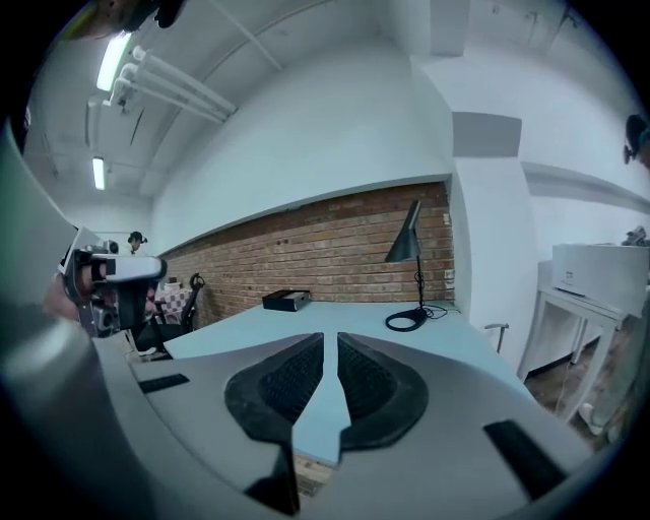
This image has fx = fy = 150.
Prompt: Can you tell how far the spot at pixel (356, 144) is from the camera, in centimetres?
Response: 73.6

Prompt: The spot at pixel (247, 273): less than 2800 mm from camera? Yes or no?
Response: yes

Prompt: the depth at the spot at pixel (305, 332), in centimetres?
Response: 60.6

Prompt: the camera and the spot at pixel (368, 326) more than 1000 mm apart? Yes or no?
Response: no

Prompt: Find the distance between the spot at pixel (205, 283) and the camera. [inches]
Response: 62.8

